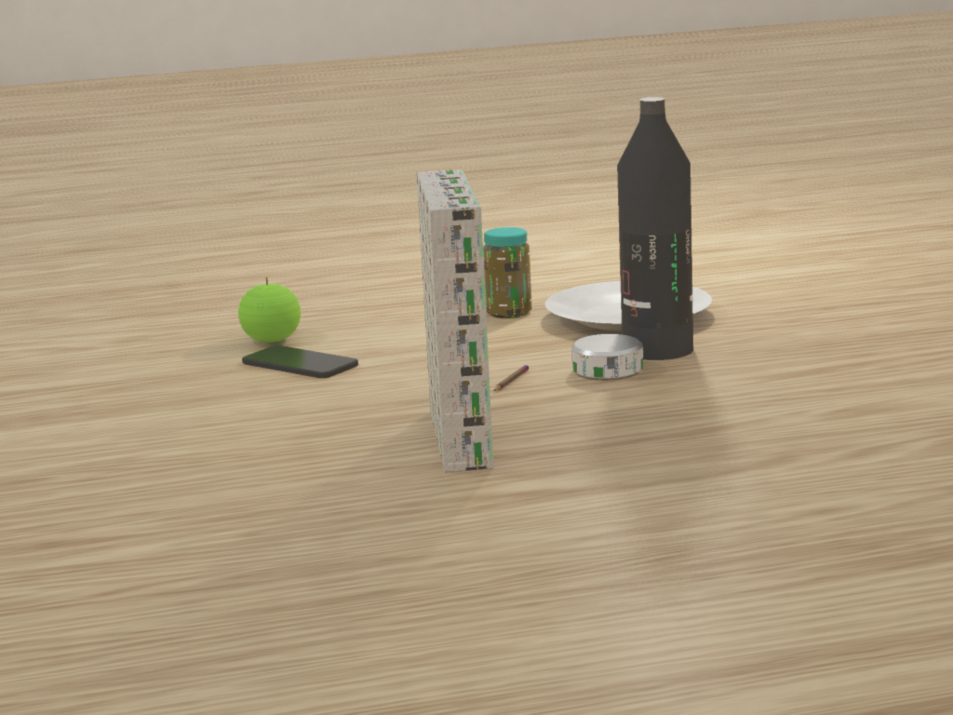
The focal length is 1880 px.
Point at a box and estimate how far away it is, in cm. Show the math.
Pixel: (455, 319)
Opposite edges: (447, 171), (465, 470)
Span in the image = √((465 − 447)² + (470 − 171)²) = 300 px
Real span ≈ 32.7 cm
Depth = focal length × real span ÷ span in the image = 1880 × 32.7 ÷ 300 = 204.9 cm
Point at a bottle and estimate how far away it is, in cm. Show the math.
Pixel: (655, 237)
Opposite edges: (651, 97), (658, 359)
Span in the image = √((658 − 651)² + (359 − 97)²) = 262 px
Real span ≈ 31.5 cm
Depth = focal length × real span ÷ span in the image = 1880 × 31.5 ÷ 262 = 226.0 cm
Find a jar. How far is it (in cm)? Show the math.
Pixel: (507, 273)
Opposite edges: (505, 227), (509, 317)
Span in the image = √((509 − 505)² + (317 − 227)²) = 90 px
Real span ≈ 11.9 cm
Depth = focal length × real span ÷ span in the image = 1880 × 11.9 ÷ 90 = 248.6 cm
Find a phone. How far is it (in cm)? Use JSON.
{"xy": [300, 361], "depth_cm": 232.3}
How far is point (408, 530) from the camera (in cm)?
178.6
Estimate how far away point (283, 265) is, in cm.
285.7
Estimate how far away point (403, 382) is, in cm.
224.8
